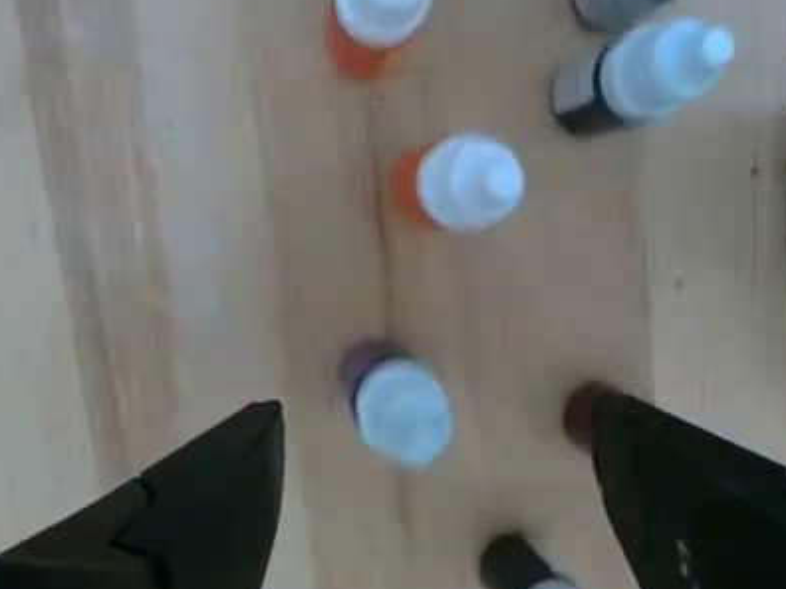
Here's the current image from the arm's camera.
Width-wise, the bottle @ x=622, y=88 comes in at 17 millimetres.
